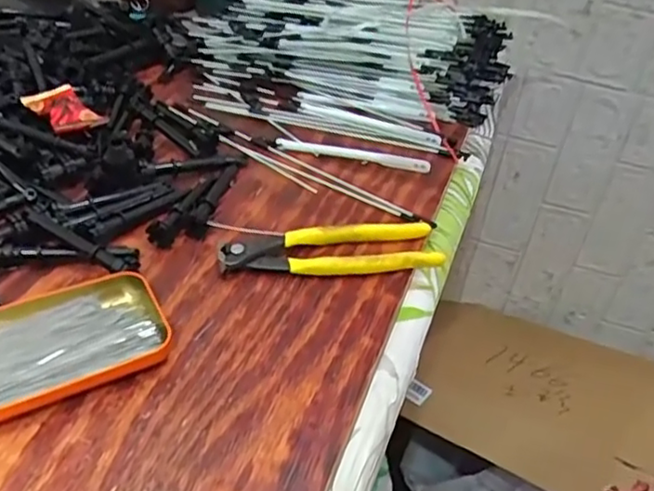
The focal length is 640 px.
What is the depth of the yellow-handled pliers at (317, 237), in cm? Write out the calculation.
Edge pixels: (219, 265), (442, 253)
True size across the line of sight ≈ 16.6 cm
Size in the image = √((442 − 219)² + (265 − 253)²) = 223 px
Distance = focal length × true size ÷ size in the image = 640 × 16.6 ÷ 223 = 47.6 cm
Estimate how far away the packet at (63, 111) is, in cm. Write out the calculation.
Edge pixels: (20, 98), (108, 121)
True size across the line of sight ≈ 7.9 cm
Size in the image = √((108 − 20)² + (121 − 98)²) = 91 px
Distance = focal length × true size ÷ size in the image = 640 × 7.9 ÷ 91 = 55.6 cm
